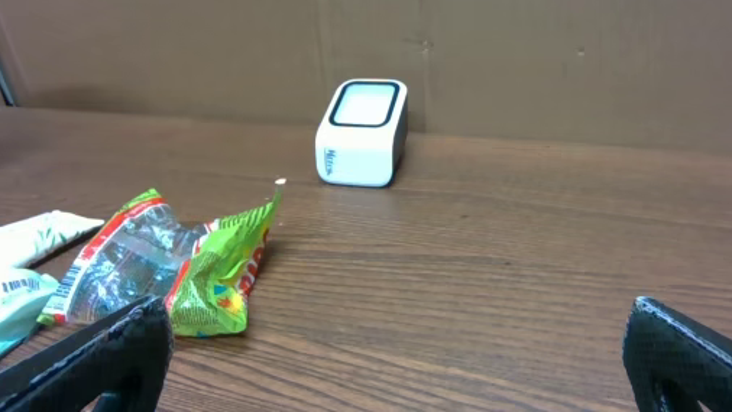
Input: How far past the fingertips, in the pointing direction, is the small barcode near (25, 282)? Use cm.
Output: Looks like 20.1 centimeters.
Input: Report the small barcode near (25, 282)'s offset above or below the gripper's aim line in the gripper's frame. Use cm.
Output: Move 16.4 centimeters down.
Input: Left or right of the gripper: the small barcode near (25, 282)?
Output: Hmm, left.
